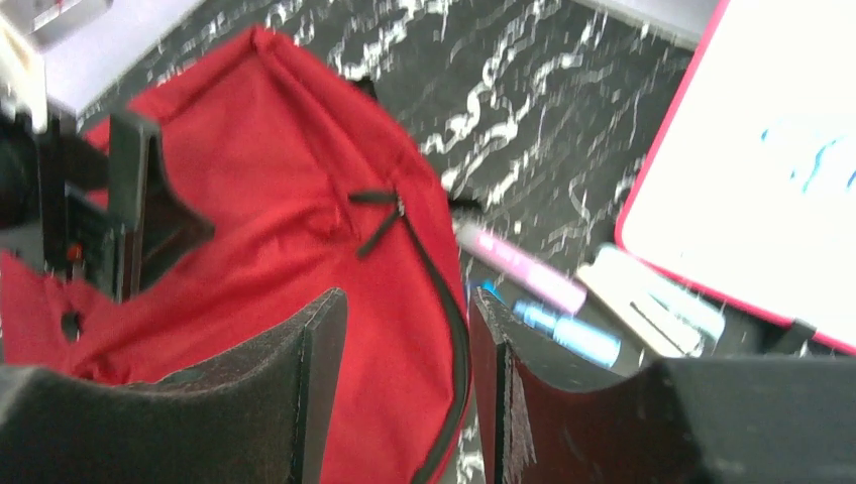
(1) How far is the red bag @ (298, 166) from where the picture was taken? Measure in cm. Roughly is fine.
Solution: About 35 cm
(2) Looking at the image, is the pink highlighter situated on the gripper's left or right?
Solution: Right
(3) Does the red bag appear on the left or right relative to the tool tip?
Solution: Left
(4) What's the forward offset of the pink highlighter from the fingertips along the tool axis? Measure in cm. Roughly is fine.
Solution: About 13 cm
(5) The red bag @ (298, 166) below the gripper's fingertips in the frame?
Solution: No
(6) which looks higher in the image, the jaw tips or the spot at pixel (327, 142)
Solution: The spot at pixel (327, 142)
